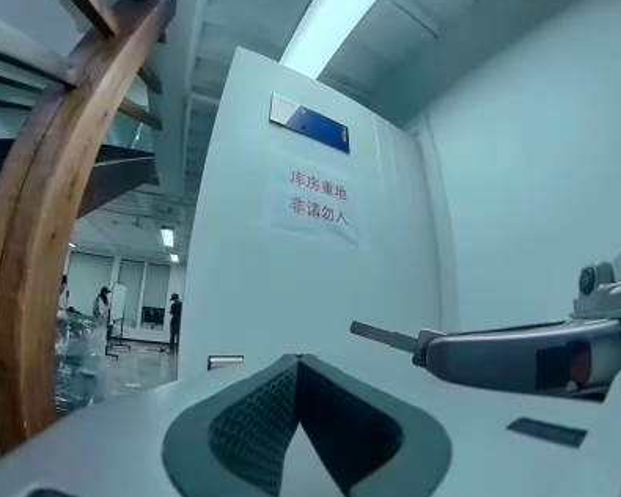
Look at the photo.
Distance of the door at (310, 263) from the lens? No need to be exact. Tell me briefly. -> The distance from the camera to the door at (310, 263) is 57 cm.
Compute the norm of the vector from the door at (310, 263) to point (304, 282). No need to be exact. Tell me briefly. -> The real-world distance between the door at (310, 263) and point (304, 282) is approximately 5 cm.
the camera and point (181, 104) less than 60 cm apart? True or false? -> false
Point (274, 279) — depth? No need to be exact. Tell me briefly. -> The distance from the camera to point (274, 279) is 52 cm.
Tell me the distance between point (181, 104) and point (453, 249). No need to be exact. Tell me briefly. -> The 3D distance between point (181, 104) and point (453, 249) comes to 158 cm.
